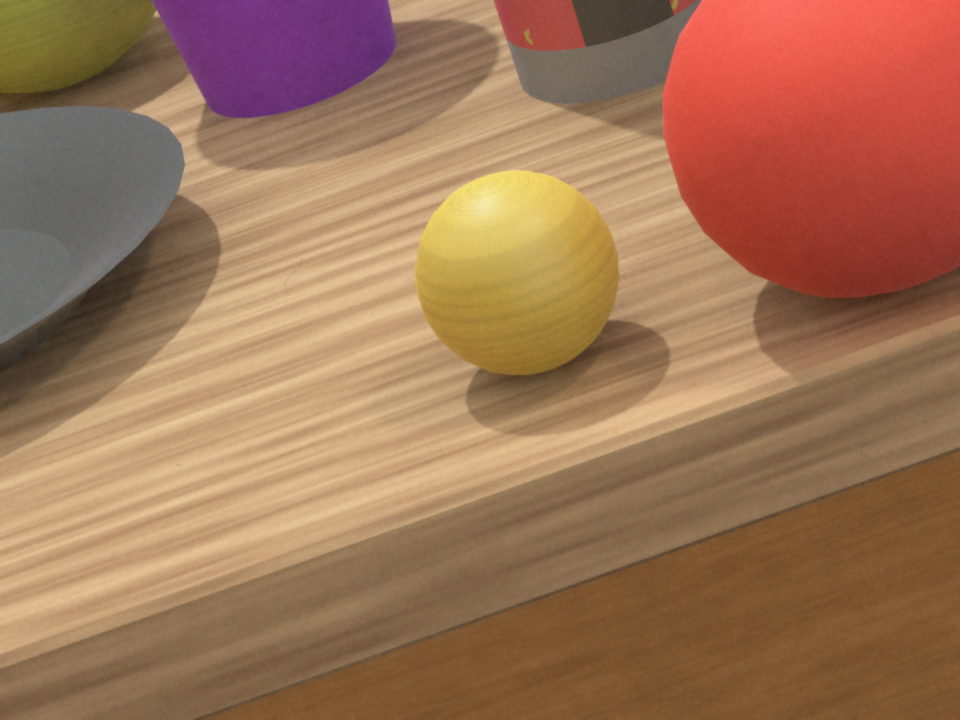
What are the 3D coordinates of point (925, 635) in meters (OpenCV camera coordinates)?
(0.243, 0.151, 1.608)

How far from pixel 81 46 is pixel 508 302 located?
0.922ft

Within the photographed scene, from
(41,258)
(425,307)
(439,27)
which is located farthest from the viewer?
(439,27)

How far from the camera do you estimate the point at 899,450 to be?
59.9cm

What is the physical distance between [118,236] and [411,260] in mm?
80

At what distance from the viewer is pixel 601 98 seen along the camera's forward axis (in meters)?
0.740

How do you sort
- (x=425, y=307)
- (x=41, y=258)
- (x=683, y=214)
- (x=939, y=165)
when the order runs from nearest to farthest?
(x=939, y=165), (x=425, y=307), (x=683, y=214), (x=41, y=258)

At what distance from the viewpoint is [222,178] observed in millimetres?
770

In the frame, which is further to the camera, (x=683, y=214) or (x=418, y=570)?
(x=683, y=214)

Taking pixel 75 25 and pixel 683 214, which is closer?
pixel 683 214

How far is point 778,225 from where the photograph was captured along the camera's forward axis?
576 millimetres

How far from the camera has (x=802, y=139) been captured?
1.856ft

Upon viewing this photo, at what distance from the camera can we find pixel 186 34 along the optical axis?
0.794 metres

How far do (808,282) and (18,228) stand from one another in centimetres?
26.2

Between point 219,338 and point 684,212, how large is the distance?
0.112 meters

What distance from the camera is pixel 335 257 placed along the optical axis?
70.5 centimetres

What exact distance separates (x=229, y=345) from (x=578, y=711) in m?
0.938

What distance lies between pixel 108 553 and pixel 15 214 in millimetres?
188

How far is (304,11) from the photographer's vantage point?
2.569 ft

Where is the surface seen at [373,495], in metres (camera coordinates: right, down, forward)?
(-0.022, 0.028, 0.597)

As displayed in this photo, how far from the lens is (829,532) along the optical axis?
157.0 cm

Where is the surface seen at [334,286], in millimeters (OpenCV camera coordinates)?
(-34, -17, 691)
